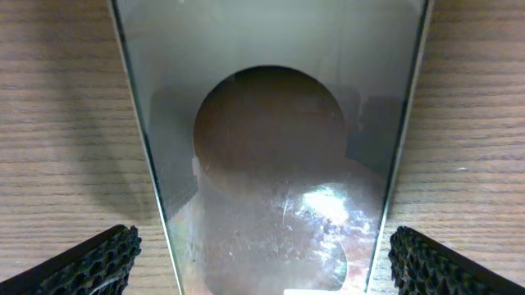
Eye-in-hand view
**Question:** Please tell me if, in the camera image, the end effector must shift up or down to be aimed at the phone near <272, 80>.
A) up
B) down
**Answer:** A

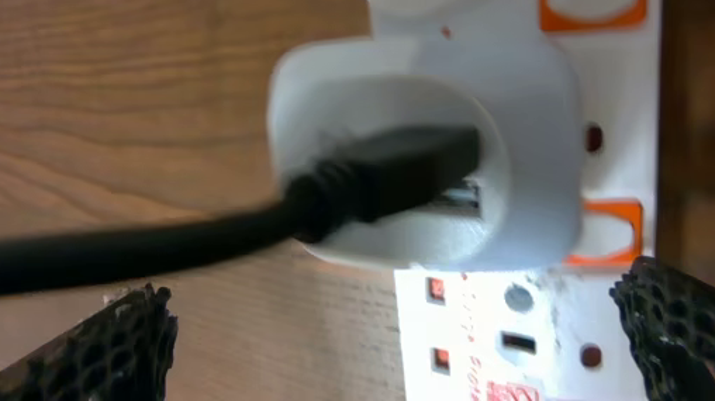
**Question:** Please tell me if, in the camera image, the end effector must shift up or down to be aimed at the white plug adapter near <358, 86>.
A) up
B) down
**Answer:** A

